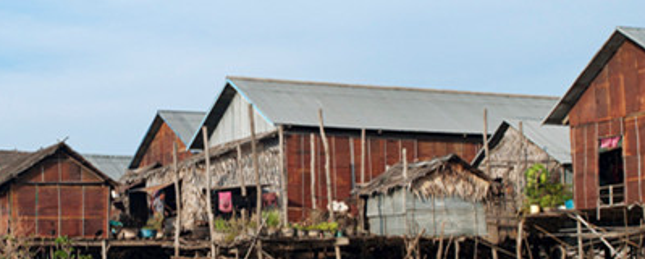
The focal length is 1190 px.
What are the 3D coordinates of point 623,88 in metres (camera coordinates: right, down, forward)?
(7.39, -1.01, 30.34)

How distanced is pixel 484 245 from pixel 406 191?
2.71 m

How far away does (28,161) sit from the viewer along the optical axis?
32563mm

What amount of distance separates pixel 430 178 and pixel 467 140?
8.03 meters

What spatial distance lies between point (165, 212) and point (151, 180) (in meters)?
2.89

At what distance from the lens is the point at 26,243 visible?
28.2 meters

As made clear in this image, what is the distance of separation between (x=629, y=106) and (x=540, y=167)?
4545 millimetres

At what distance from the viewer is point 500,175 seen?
3664 cm

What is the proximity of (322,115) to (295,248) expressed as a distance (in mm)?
7900

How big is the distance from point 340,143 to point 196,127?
9.47 m

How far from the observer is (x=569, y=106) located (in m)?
31.8

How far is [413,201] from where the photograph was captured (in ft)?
104

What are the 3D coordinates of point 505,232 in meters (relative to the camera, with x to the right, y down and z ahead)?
(4.77, 2.70, 31.82)

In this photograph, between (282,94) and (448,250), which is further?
(282,94)

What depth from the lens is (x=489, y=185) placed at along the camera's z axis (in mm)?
32375

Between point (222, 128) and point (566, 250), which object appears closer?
point (566, 250)

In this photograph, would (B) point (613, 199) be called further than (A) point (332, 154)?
No

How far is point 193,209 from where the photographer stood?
118 feet

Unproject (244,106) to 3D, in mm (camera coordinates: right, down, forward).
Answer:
(-2484, -753, 38035)

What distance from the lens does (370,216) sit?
32864 mm

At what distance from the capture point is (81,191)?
3285 centimetres
